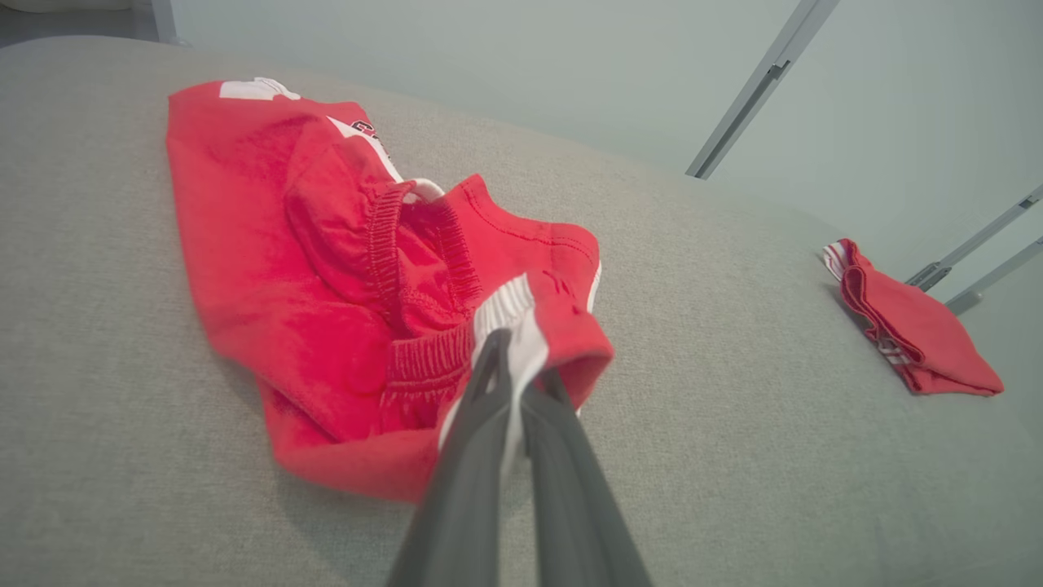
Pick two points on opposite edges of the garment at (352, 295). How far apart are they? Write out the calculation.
True span ≈ 14.6 cm
Edges: (272, 442), (416, 179)
Span in the image = sqrt((416 - 272)^2 + (442 - 179)^2) = 300 px
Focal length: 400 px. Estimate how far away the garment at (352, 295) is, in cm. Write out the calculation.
Distance from the camera = focal length * true span / span in the image = 400 * 14.6 / 300 = 19.5 cm
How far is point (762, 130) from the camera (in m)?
0.814
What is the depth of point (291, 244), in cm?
22.0
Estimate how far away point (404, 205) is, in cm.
22.5
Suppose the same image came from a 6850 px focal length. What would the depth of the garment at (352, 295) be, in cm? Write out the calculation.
Distance from the camera = focal length * true span / span in the image = 6850 * 14.6 / 300 = 333.4 cm
